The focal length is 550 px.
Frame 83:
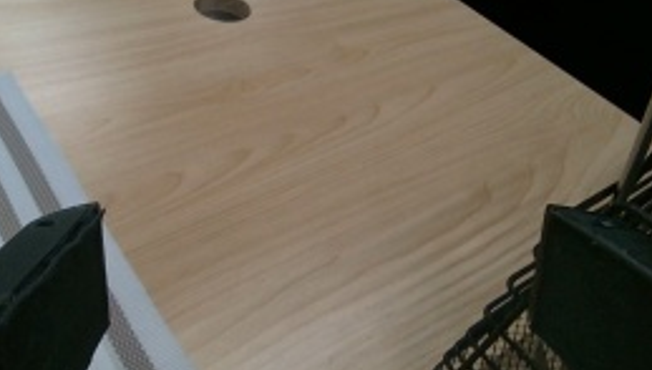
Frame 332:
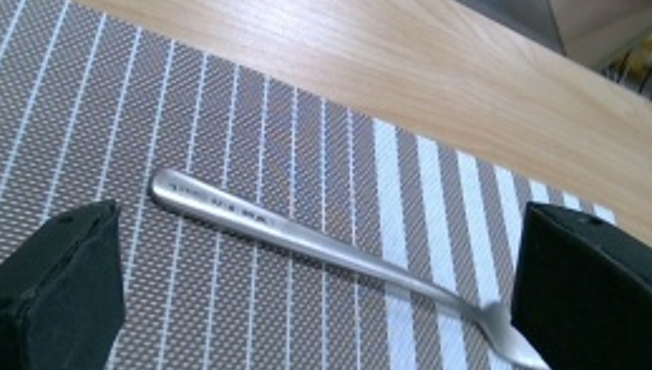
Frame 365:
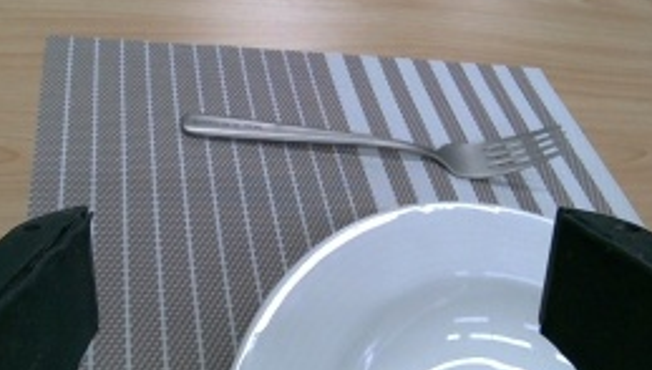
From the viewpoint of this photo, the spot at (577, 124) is 13.6 inches away.
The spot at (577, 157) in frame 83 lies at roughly 17.0 inches from the camera.
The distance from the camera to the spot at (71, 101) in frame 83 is 13.5 inches.
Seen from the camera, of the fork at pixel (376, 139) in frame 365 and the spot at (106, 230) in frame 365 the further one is the fork at pixel (376, 139) in frame 365.
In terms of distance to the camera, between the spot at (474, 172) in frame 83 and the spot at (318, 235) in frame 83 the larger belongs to the spot at (474, 172) in frame 83.
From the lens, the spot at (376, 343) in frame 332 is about 7.2 inches away.
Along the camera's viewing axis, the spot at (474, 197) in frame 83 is 14.6 inches out.
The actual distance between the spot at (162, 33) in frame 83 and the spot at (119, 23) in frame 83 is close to 1.4 inches.
